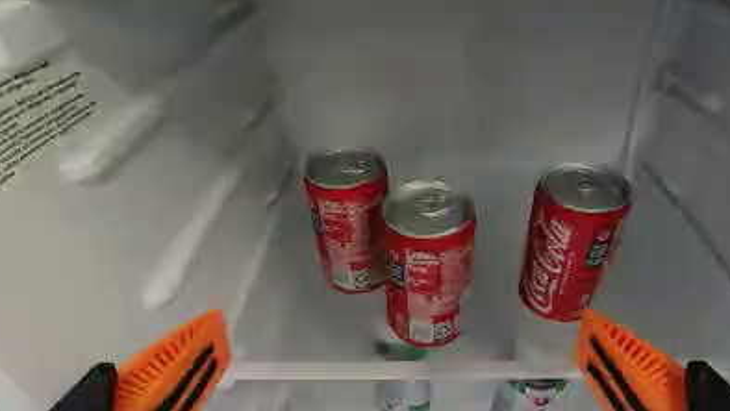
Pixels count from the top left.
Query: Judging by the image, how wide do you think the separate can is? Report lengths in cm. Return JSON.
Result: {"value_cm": 5.2}
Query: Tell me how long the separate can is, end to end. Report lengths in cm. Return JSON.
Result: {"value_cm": 11.1}
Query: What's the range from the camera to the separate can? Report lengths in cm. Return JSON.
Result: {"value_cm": 27.2}
